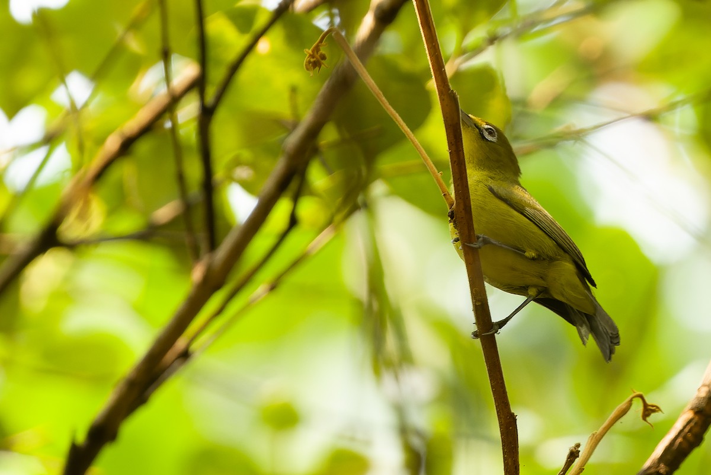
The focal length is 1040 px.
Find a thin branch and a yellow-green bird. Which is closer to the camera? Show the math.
Thin branch: at (380, 97), depth ~ 31.8 cm
Yellow-green bird: at (527, 239), depth ~ 41.7 cm
Depths: 31.8 < 41.7
Answer: thin branch
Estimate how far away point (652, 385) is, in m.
0.463
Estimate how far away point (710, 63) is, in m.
0.508
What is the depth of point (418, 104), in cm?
38.8
